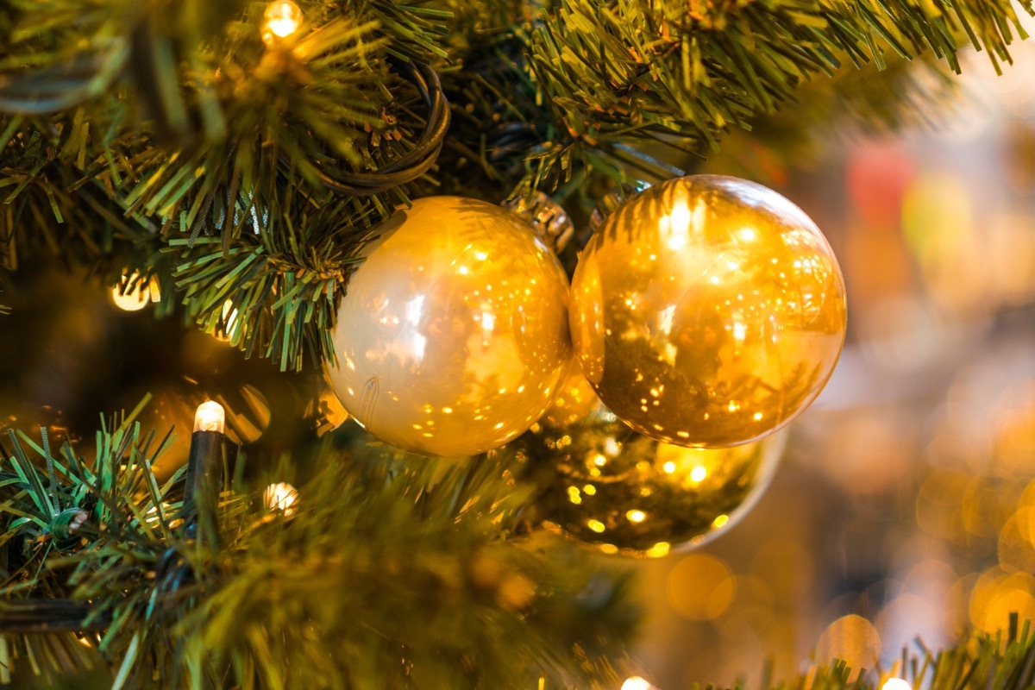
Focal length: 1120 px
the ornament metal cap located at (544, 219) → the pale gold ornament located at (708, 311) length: 5.4 cm.
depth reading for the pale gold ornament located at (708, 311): 22.4 cm.
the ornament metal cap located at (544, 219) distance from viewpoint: 26.1 cm.
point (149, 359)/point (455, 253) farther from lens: Point (149, 359).
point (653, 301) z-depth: 22.7 cm.
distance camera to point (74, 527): 22.3 cm.
